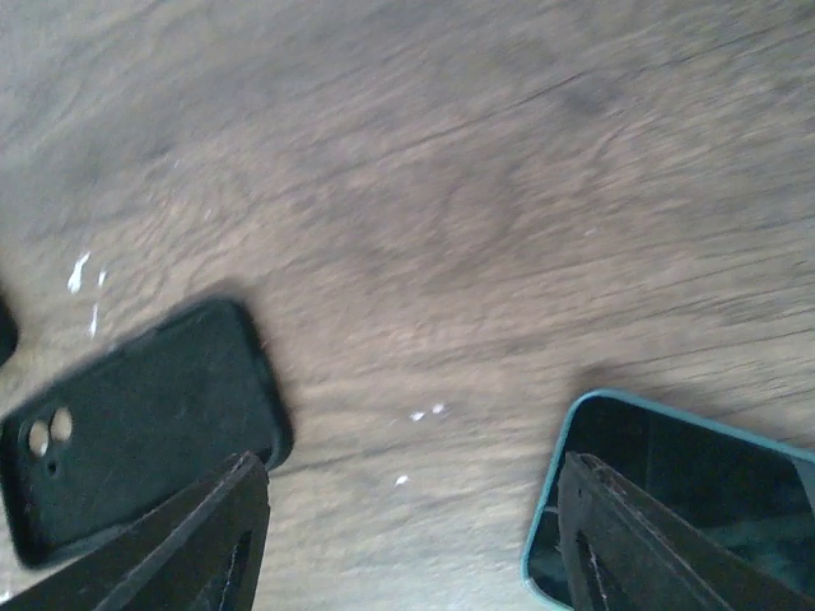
Relative to the gripper's current aim, how far over and up or down is the phone near x=743, y=486? Give it in cm.
9.6 right / 3.7 down
Could you estimate how far the phone near x=743, y=486 is from the camera? Give it in cm. Digits only.
14.3
